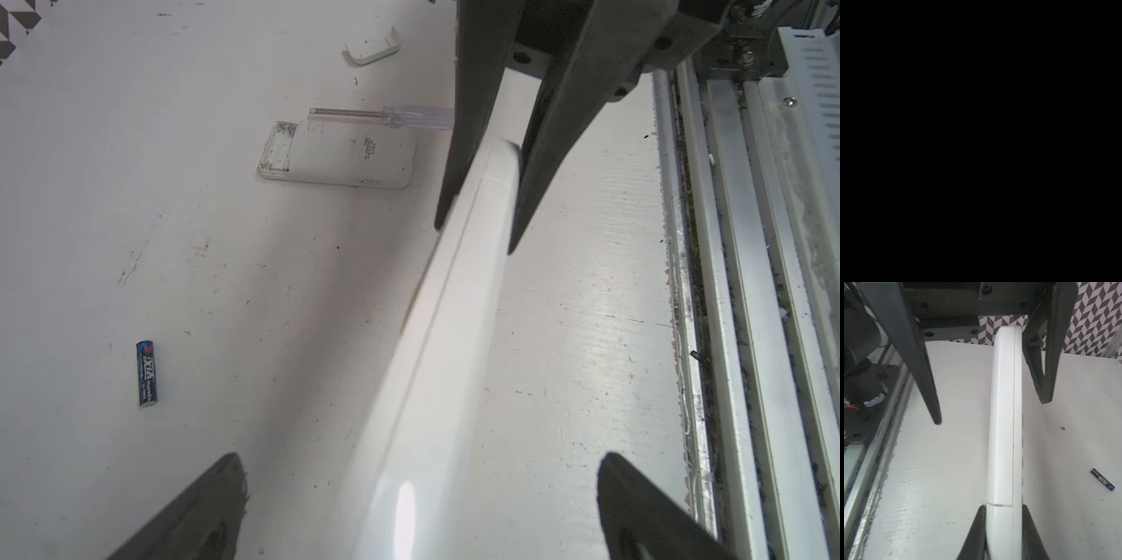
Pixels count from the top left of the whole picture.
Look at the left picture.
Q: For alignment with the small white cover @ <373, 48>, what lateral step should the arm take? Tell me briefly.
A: Approximately 3.8 cm to the left.
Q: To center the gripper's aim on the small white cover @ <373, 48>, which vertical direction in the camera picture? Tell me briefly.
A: It has to go up to point at the small white cover @ <373, 48>.
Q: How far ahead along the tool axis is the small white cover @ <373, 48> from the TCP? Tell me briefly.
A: 37.4 cm in the pointing direction.
